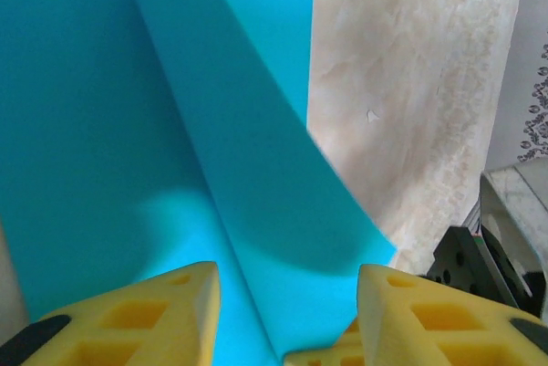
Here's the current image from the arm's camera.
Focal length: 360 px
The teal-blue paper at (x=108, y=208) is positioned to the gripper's left.
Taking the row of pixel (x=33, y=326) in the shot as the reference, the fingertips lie above it.
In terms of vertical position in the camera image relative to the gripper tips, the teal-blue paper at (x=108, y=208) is further up.
